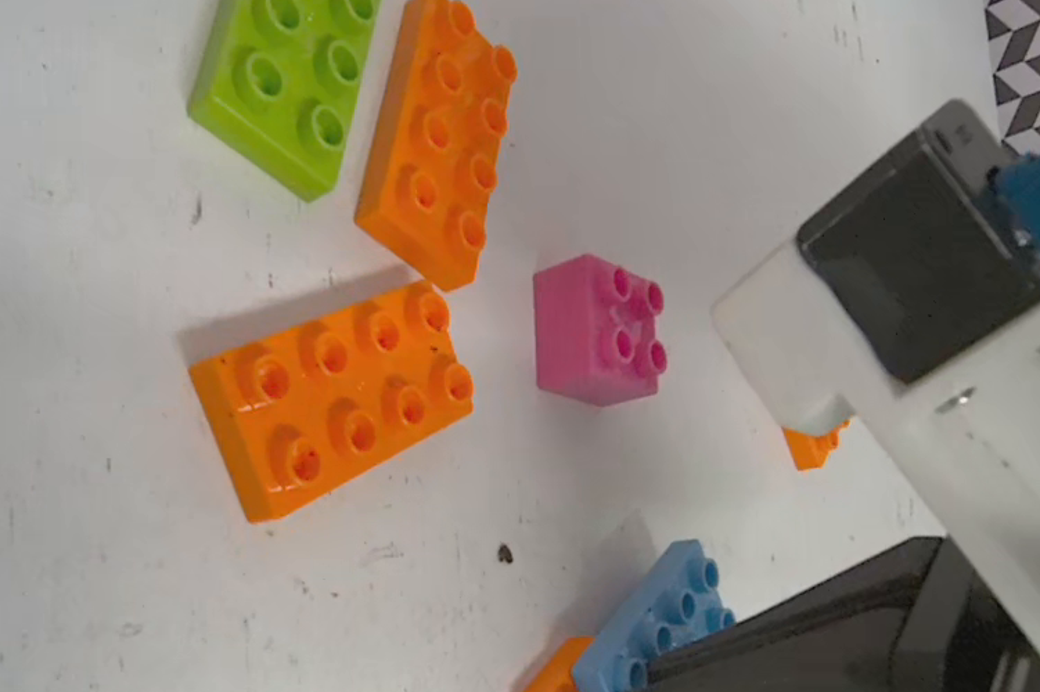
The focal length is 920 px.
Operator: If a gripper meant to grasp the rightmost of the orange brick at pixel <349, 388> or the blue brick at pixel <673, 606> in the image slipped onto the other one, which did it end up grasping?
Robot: The orange brick.
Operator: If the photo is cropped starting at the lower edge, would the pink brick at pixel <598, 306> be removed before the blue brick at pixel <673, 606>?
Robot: No.
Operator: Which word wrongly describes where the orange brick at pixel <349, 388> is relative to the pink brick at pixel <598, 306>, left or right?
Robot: Right.
